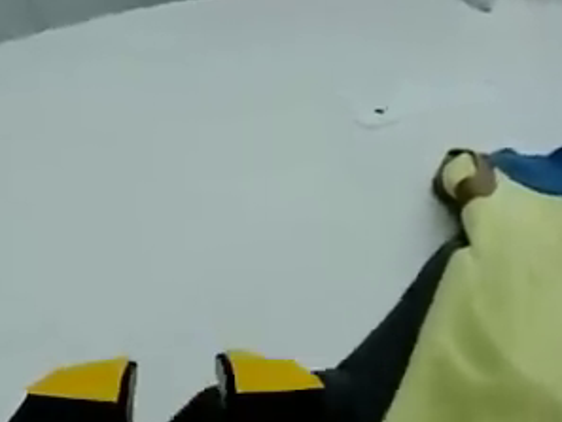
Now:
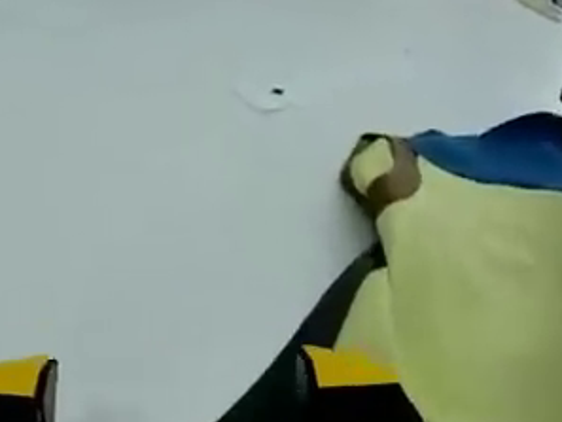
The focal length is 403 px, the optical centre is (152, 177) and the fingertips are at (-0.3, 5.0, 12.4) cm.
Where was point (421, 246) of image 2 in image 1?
[496, 248]
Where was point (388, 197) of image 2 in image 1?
[472, 199]
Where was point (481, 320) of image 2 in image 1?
[545, 312]
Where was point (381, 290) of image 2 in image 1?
[462, 281]
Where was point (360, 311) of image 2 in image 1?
[443, 297]
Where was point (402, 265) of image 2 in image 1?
[481, 263]
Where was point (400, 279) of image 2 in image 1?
[479, 274]
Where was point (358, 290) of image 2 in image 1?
[441, 279]
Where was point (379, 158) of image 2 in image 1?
[463, 166]
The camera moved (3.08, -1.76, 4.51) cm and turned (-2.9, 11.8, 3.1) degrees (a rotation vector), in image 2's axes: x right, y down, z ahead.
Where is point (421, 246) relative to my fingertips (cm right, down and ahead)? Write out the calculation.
Same point in image 1: (496, 248)
Lens distortion: too large to triangulate
Depth by eye ≈ 16.2 cm
Right of the camera ≈ 13.1 cm
Down from the camera ≈ 3.4 cm
From the fingertips = (right, down, depth) - fingertips = (13.1, 3.4, 16.2) - (-0.3, 5.0, 12.4) = (13.4, -1.6, 3.8) cm
Would the fingertips close on that exact spot? no
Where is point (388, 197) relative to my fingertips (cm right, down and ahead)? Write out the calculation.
Same point in image 1: (472, 199)
Lens distortion: too large to triangulate
Depth by eye ≈ 17.5 cm
Right of the camera ≈ 11.7 cm
Down from the camera ≈ 1.0 cm
From the fingertips = (right, down, depth) - fingertips = (11.7, 1.0, 17.5) - (-0.3, 5.0, 12.4) = (12.0, -4.0, 5.1) cm
Would the fingertips close on that exact spot? no
